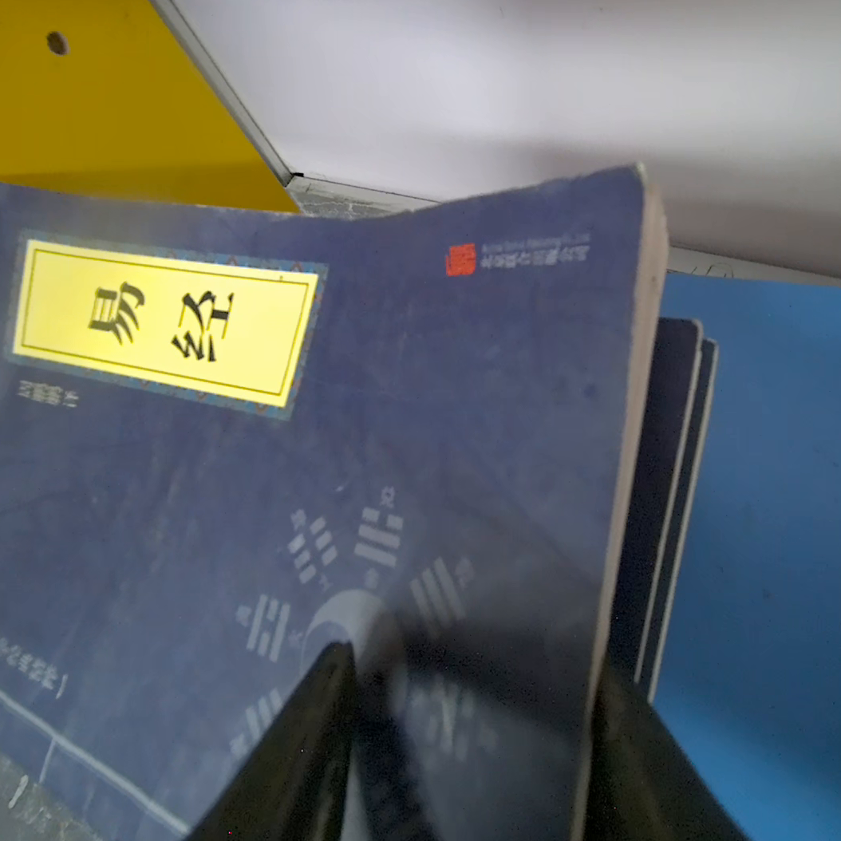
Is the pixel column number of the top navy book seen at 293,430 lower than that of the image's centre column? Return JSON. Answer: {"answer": "yes"}
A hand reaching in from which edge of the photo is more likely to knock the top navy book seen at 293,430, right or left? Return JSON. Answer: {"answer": "left"}
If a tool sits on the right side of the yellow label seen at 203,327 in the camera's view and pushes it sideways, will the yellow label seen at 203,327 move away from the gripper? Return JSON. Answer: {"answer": "yes"}
